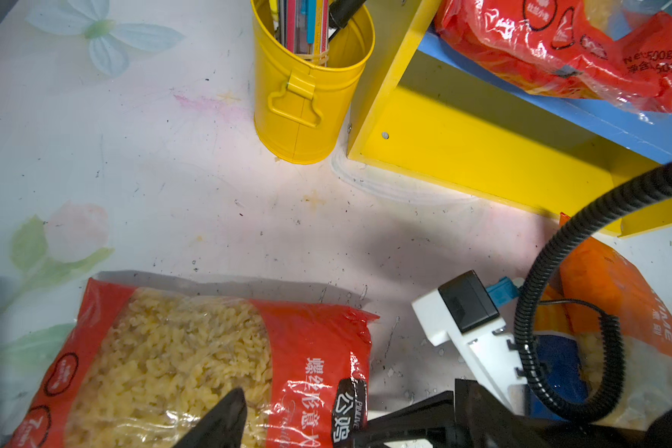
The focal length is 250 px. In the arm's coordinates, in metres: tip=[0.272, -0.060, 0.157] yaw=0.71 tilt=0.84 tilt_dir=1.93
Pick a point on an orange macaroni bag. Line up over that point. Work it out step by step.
Orange macaroni bag: pixel (599, 276)
Spot straight below the gripper: (301, 368)
Gap right in the picture ~ 0.350 m
Gap up in the picture ~ 0.082 m
Picture right, in the arm's axes = (cos(yaw), sin(yaw)) = (cos(0.71), sin(0.71)) = (0.758, 0.652)
Picture up, in the arm's axes = (-sin(yaw), cos(yaw)) = (-0.652, 0.758)
Move = gap right * picture right + gap up * picture up = 0.350 * (0.758, 0.652) + 0.082 * (-0.652, 0.758) = (0.212, 0.290) m
Goal = tip + move = (0.272, -0.060) + (0.212, 0.290) = (0.484, 0.230) m
Length of the move = sqrt(0.212**2 + 0.290**2) = 0.359 m
Already lined up (within 0.02 m)? 0.359 >= 0.02, so no
